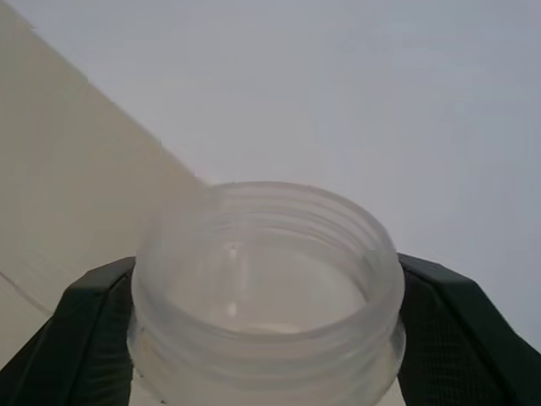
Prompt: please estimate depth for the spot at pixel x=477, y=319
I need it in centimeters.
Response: approx. 6.9 cm

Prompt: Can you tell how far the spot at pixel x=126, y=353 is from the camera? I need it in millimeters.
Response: approx. 77 mm

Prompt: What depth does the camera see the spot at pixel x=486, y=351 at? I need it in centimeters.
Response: approx. 6.4 cm

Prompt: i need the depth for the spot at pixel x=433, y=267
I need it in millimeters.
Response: approx. 84 mm

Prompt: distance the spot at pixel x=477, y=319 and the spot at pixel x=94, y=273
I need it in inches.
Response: approx. 2.5 in

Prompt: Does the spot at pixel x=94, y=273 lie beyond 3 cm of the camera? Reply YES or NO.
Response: YES

